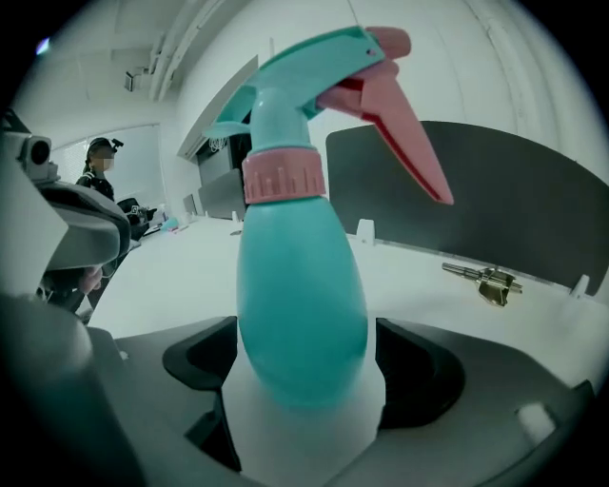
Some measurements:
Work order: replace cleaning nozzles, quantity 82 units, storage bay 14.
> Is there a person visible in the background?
Yes, there is.
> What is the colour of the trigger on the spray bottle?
Pink.
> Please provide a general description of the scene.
A spray bottle is positioned between the dark jaws of a gripper, above a white tabletop. Dark grey panels stand along the table, and a small metallic object lies on its surface to the right. In the background at the left, a person in dark clothing stands in a white-walled room.
> Which of the pink collar at pixel (283, 175) and the spot at (379, 177) is at the greater distance from the camera?
The spot at (379, 177) is further.
> How far does the pink collar at pixel (283, 175) sit from the teal spray bottle at pixel (299, 305)?
~5.9 centimeters
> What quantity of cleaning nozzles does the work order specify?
82 units.
